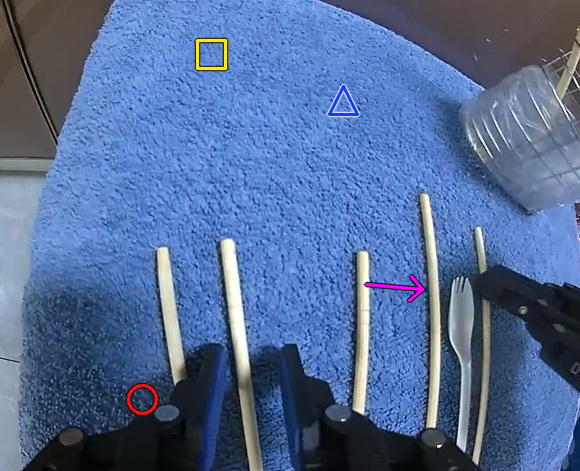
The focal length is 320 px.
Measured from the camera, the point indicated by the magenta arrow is 165 mm away.
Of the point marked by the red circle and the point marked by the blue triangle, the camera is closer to the point marked by the red circle.
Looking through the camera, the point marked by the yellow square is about 155 mm away.
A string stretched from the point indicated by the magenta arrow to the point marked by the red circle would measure 149 mm.
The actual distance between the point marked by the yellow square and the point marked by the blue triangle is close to 81 mm.
